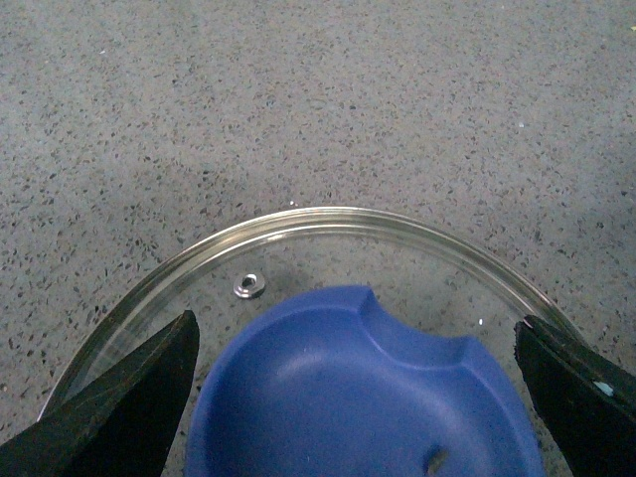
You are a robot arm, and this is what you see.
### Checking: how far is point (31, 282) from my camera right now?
I'd say 13.4 centimetres.

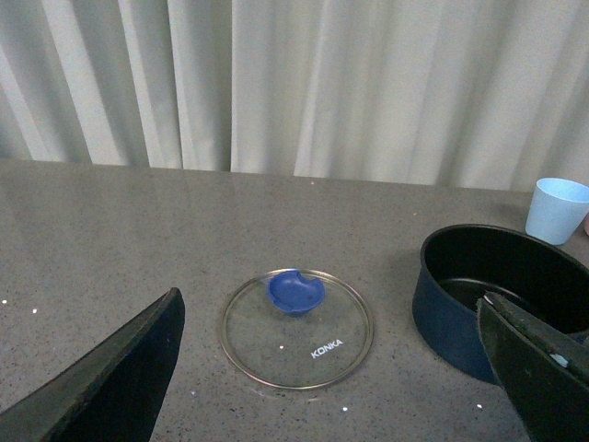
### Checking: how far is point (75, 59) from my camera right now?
I'd say 63.8 centimetres.

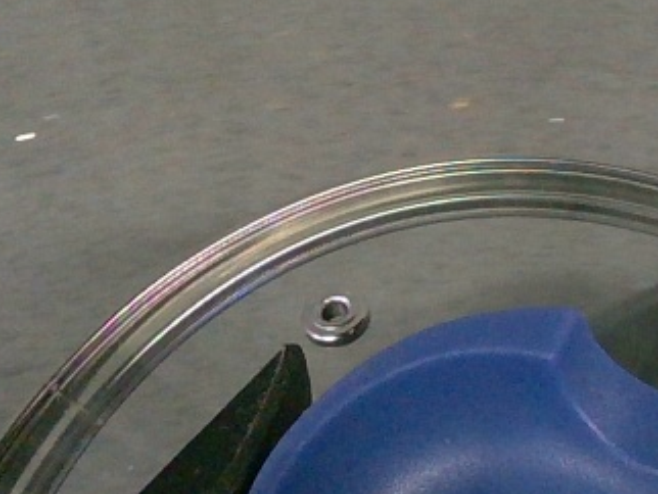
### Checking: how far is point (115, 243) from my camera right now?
I'd say 33.2 centimetres.

